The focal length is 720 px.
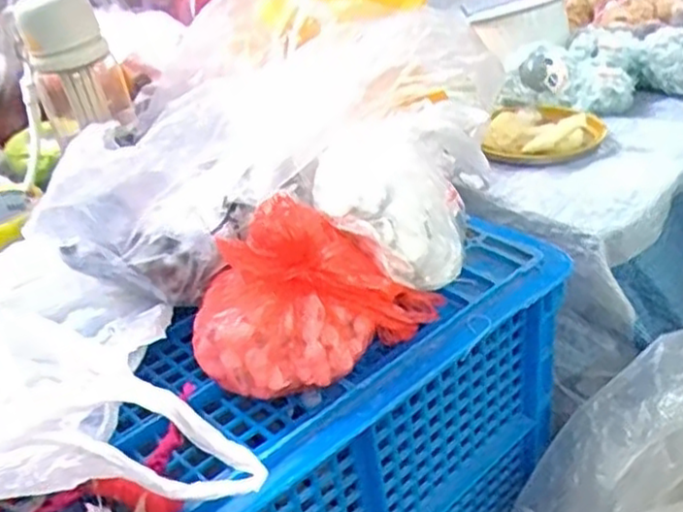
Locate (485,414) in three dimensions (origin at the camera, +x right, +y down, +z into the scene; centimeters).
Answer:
(11.9, 13.1, 59.7)

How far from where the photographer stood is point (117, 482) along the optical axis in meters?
0.423

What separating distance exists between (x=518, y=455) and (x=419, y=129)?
32.0 cm

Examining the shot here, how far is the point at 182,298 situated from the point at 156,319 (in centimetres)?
3.4

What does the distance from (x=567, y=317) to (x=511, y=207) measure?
0.393ft

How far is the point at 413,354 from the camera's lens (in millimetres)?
513

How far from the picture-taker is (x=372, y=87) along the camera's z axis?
53.2 cm

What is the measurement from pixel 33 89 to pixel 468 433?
511 mm

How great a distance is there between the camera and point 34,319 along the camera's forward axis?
510mm

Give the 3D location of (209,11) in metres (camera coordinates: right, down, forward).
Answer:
(-0.116, -0.215, 0.633)

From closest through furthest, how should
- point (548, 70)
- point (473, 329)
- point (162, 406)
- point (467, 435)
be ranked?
point (162, 406)
point (473, 329)
point (467, 435)
point (548, 70)

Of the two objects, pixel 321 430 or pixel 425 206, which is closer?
pixel 321 430

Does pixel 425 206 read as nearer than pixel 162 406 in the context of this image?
No

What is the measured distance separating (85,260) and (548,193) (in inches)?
16.10

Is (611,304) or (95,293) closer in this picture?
(95,293)

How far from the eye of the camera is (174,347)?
56.8 cm

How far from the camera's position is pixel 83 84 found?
2.378 feet

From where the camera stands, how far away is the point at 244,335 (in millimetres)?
469

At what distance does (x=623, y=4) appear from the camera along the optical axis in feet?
3.214

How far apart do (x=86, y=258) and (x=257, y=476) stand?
0.739 feet

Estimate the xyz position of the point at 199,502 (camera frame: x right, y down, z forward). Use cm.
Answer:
(-8.2, 14.2, 41.5)

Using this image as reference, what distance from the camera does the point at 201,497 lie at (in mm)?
401

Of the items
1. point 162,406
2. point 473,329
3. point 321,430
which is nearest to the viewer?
point 162,406
